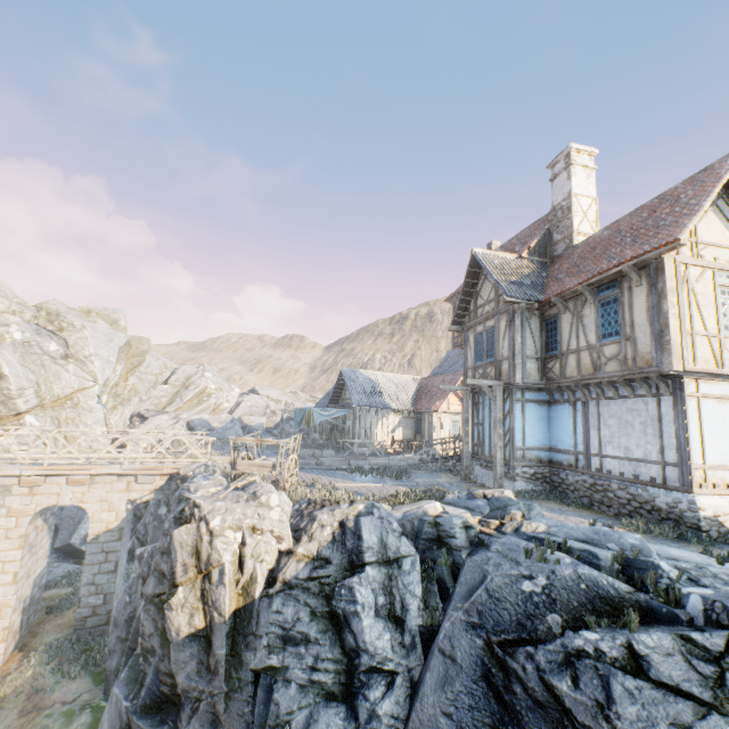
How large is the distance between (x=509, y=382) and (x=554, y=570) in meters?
8.29

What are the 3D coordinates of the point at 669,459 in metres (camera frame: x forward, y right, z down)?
(9.47, 7.92, 2.47)

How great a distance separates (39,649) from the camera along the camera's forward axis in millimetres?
12195

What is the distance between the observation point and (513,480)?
43.3ft

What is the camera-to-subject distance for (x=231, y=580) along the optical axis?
7.62 meters

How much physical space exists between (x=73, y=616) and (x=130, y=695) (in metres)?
9.09

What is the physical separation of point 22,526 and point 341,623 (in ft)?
44.2

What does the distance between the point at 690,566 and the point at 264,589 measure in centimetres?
748

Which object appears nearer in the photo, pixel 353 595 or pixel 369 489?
pixel 353 595

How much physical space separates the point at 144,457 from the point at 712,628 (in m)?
19.9

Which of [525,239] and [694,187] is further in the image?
[525,239]

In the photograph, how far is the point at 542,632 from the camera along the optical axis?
566 centimetres

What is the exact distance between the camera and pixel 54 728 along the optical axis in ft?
33.1

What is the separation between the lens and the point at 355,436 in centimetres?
2675

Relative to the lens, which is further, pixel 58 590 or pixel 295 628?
pixel 58 590

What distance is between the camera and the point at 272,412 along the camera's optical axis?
130 ft

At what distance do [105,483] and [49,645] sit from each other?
5.37m

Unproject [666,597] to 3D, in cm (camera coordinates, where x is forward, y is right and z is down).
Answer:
(541, 449, 346)

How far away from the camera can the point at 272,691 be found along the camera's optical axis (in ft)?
21.4

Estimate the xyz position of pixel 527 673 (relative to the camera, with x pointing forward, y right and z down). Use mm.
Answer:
(5262, 2360, 4464)

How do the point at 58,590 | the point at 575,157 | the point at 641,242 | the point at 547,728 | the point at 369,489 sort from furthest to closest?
the point at 58,590
the point at 575,157
the point at 369,489
the point at 641,242
the point at 547,728

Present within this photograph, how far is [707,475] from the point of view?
9.09 m

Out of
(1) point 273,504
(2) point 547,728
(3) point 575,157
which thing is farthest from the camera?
(3) point 575,157
